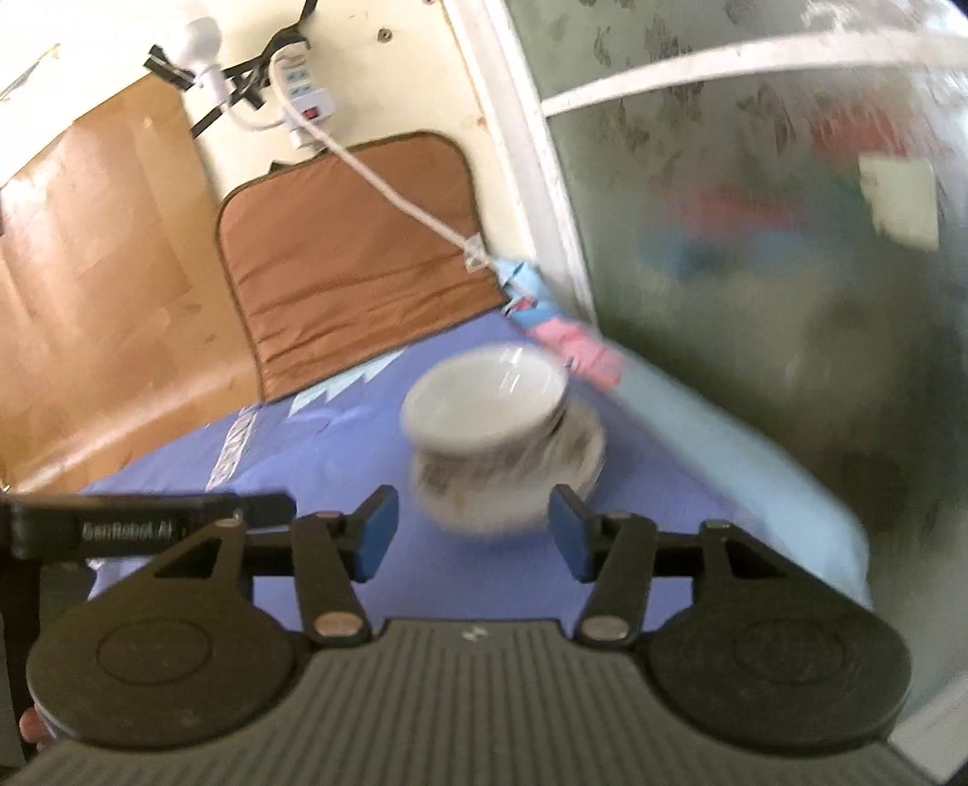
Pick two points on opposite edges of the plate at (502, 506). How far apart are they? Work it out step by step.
True size: about 11.1 cm
Edges: (423, 509), (604, 447)
Apparent size = sqrt((604 - 423)^2 + (509 - 447)^2) = 191 px
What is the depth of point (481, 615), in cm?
21.3
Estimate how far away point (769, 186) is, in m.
0.28
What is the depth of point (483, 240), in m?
0.69
